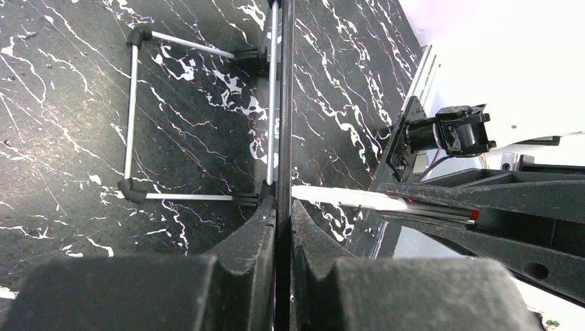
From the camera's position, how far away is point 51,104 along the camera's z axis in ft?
0.73

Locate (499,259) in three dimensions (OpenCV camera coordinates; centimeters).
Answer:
(10.9, 4.7, 15.1)

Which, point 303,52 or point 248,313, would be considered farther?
point 303,52

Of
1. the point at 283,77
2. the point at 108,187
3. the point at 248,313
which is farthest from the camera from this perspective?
the point at 108,187

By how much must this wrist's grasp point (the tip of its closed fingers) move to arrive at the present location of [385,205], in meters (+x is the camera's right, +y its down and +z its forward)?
(0.062, 0.004, 0.030)

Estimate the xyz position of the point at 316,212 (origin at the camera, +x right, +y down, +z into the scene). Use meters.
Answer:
(0.040, 0.059, 0.396)

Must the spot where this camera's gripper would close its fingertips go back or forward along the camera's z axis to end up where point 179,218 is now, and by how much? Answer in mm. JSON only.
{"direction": "forward", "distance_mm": 129}

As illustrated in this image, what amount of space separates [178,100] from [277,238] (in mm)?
224

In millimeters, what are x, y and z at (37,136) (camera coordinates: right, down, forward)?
(-182, -23, 215)

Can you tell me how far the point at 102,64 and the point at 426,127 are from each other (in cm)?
51.6

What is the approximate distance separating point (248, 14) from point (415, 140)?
0.39 meters

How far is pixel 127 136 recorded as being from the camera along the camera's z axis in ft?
0.84

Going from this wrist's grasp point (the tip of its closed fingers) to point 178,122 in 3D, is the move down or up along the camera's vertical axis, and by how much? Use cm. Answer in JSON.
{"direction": "up", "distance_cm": 6.2}

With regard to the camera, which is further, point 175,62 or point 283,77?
point 175,62

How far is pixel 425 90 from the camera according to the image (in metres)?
0.69

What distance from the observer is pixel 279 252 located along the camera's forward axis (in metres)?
0.11

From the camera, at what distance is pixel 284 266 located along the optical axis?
0.365 ft

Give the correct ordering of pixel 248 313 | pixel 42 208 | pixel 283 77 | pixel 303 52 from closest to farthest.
pixel 248 313 < pixel 283 77 < pixel 42 208 < pixel 303 52

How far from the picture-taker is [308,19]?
1.425ft

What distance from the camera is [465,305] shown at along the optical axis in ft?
0.10

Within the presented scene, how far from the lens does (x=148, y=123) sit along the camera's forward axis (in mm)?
269

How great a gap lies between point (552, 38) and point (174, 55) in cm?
74.5

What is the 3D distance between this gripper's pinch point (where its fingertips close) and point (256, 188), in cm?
19.6

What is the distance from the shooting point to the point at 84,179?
9.11 inches

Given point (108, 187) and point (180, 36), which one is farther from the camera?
point (180, 36)

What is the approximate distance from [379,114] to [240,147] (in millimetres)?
313

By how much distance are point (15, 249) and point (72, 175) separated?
6.0 cm
